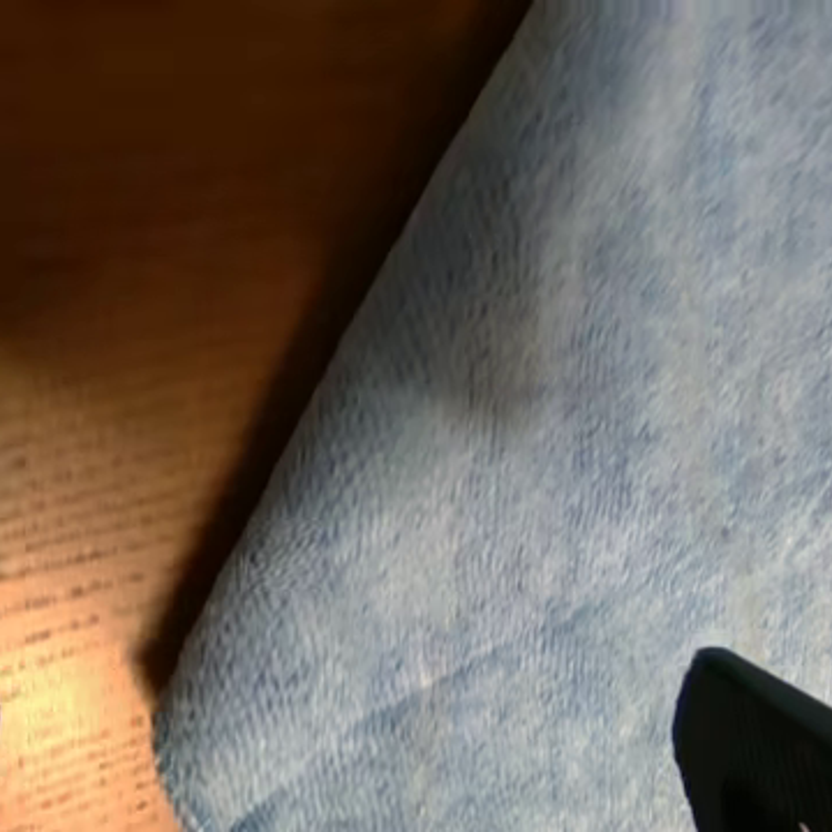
**How far should you strafe to line up with the cloth at (x=678, y=435)?
A. left by 7.7 centimetres
B. right by 7.7 centimetres**
B

**Tool tip moves 10 centimetres along its heading. Still short of the cloth at (x=678, y=435) afterwards?
A. Yes
B. No**
B

